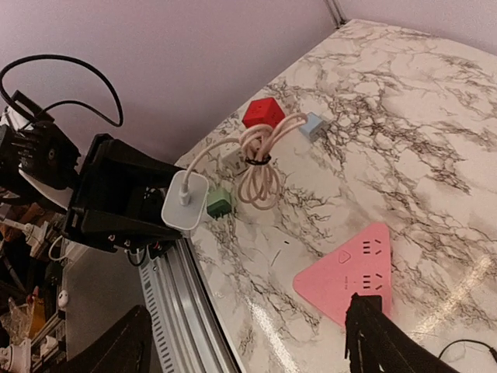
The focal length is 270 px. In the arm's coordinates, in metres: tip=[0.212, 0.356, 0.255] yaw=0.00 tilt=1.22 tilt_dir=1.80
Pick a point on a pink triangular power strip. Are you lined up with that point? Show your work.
Pink triangular power strip: pixel (358, 267)
Going straight down, the gripper lands at: (357, 345)
Offset right in the picture: about 0.021 m
Offset up in the picture: about 0.084 m
Picture right, in the arm's axes = (cos(yaw), sin(yaw)) = (cos(0.00), sin(0.00)) = (1.000, 0.000)
Picture up, in the arm's axes = (-sin(yaw), cos(yaw)) = (0.000, 1.000)
Move = offset right * picture right + offset up * picture up = 0.021 * (1.000, 0.000) + 0.084 * (0.000, 1.000) = (0.021, 0.084) m
Target = tip + move = (0.212, 0.356) + (0.021, 0.084) = (0.233, 0.440) m
Length of the move = sqrt(0.021^2 + 0.084^2) = 0.087 m
Lined up (within 0.02 m)? 0.087 >= 0.02, so no
